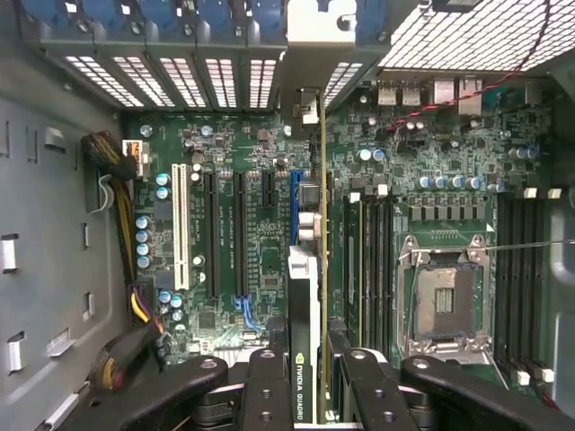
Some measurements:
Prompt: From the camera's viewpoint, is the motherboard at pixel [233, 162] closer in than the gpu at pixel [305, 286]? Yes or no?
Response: No.

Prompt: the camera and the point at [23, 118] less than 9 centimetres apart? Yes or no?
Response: No.

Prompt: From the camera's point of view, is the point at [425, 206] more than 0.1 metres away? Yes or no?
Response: Yes.

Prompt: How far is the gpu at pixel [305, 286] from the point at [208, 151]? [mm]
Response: 155 millimetres.

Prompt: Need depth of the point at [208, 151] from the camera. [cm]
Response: 25.1 centimetres.

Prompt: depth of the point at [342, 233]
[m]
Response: 0.263 metres.

